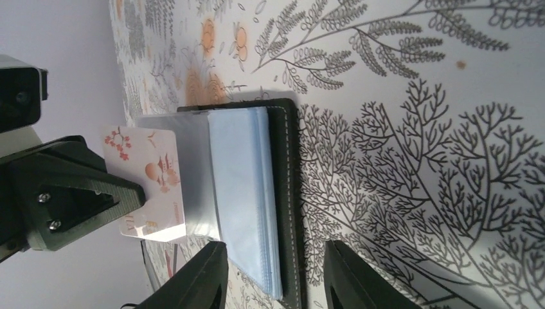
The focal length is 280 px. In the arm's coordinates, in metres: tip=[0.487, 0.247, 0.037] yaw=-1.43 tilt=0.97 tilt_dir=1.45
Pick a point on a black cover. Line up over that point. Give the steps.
Black cover: pixel (283, 123)
Going straight down, the gripper lands at: (331, 234)
Offset right in the picture ≈ -0.023 m
Offset up in the picture ≈ 0.042 m
Picture right, in the arm's axes = (cos(yaw), sin(yaw)) = (cos(-1.43), sin(-1.43)) = (0.140, -0.990)
Picture up, in the arm's axes = (-sin(yaw), cos(yaw)) = (0.990, 0.140)
Move = offset right × picture right + offset up × picture up = -0.023 × (0.140, -0.990) + 0.042 × (0.990, 0.140) = (0.038, 0.029) m
New position = tip + move = (0.487, 0.247) + (0.038, 0.029) = (0.525, 0.276) m
Distance to move = √(0.038² + 0.029²) = 0.048 m
Lined up to begin with (within 0.02 m)? 0.048 ≥ 0.02, so no
